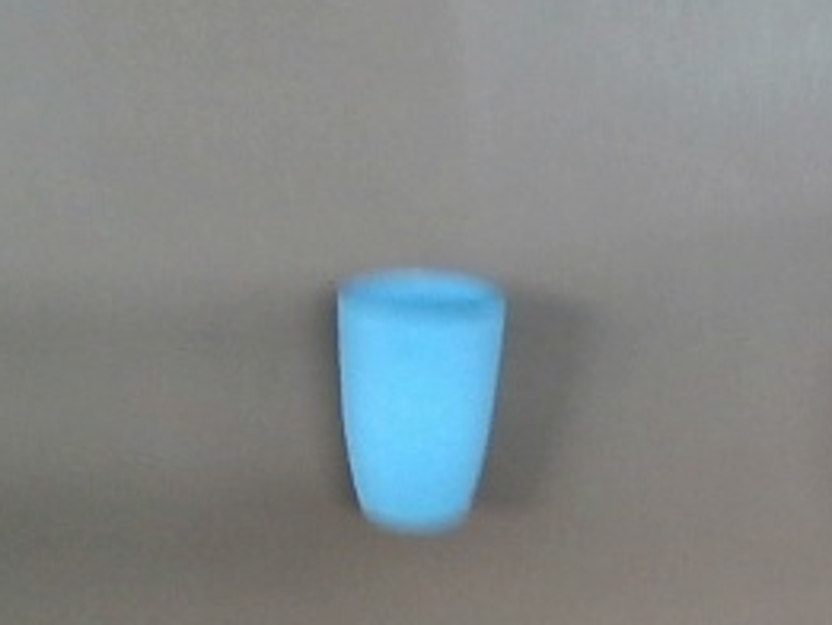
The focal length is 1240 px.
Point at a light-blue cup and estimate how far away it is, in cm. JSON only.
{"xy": [422, 330], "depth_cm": 54.5}
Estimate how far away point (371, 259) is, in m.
0.59
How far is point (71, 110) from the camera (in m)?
0.58
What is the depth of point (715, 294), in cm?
60.1
